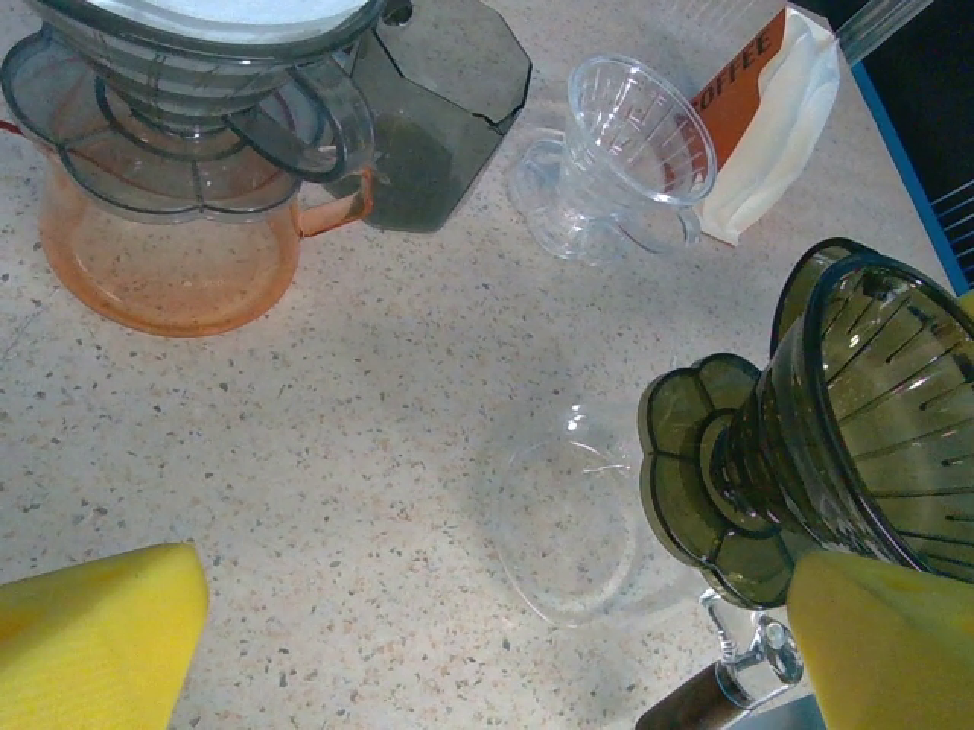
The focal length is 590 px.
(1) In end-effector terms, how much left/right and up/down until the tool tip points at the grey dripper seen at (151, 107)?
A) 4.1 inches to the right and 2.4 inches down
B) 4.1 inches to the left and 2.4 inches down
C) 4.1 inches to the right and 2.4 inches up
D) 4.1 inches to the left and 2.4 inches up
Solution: D
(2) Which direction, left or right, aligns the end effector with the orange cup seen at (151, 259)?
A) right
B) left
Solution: B
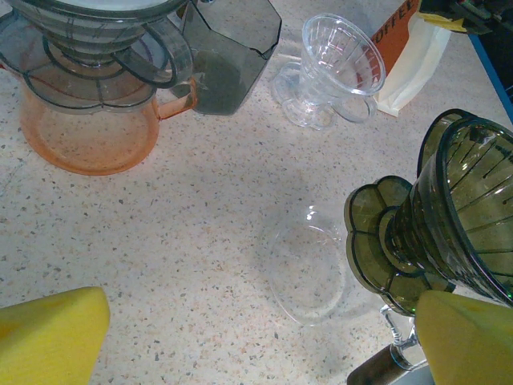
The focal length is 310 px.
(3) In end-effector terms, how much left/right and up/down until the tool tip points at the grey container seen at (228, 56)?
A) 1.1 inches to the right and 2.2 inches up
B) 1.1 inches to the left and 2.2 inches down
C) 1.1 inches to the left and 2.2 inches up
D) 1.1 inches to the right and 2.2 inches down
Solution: C
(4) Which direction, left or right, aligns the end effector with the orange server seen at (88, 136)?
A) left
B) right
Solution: A
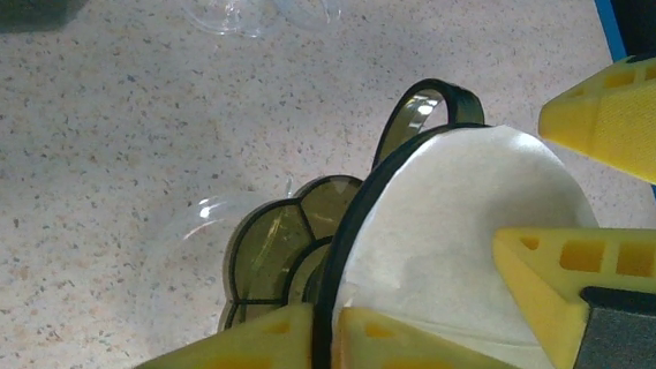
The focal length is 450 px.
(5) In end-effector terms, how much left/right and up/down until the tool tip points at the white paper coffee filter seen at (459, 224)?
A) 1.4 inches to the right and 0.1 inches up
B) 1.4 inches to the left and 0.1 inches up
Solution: A
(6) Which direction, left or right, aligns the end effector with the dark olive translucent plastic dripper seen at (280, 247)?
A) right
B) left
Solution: B
